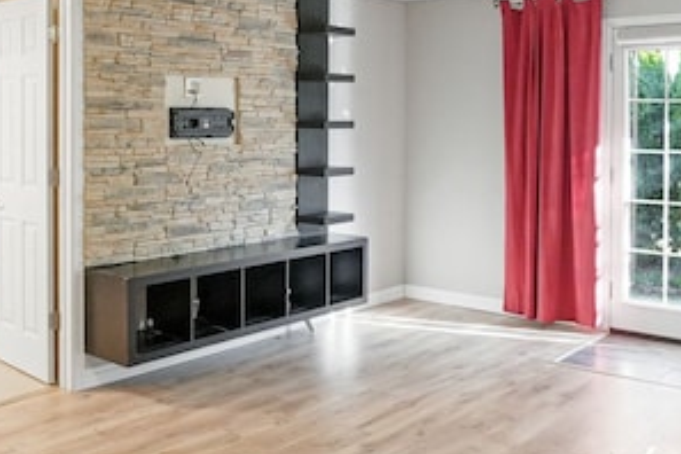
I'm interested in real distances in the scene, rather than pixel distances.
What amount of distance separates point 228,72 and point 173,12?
1.83ft

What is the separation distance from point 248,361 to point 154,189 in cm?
118

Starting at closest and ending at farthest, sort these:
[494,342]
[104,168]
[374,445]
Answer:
[374,445], [104,168], [494,342]

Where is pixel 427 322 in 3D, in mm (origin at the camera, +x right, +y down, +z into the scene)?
(634, 675, 6107)

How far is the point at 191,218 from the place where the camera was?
515 cm

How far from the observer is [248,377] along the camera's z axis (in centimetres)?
484

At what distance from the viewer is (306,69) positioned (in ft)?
18.8

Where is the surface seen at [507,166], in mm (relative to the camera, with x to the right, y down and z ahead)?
(1228, -450, 6033)

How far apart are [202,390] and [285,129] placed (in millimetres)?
1931

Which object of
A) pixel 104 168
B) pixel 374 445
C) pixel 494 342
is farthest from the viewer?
pixel 494 342

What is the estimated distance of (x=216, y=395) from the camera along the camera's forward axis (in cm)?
455

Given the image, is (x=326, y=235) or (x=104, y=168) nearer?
(x=104, y=168)

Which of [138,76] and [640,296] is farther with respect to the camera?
[640,296]

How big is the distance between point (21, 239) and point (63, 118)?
0.79 metres

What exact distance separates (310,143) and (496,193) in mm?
1502

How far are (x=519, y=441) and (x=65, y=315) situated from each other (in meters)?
2.47

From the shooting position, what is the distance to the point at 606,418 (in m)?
4.15

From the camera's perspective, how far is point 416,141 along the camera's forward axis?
6.73m

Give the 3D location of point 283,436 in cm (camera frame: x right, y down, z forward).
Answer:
(-26, 95, 396)

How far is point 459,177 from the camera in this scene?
6487 mm

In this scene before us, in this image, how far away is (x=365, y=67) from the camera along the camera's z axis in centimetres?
635

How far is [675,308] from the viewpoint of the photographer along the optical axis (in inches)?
216

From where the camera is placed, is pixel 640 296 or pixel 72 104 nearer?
pixel 72 104
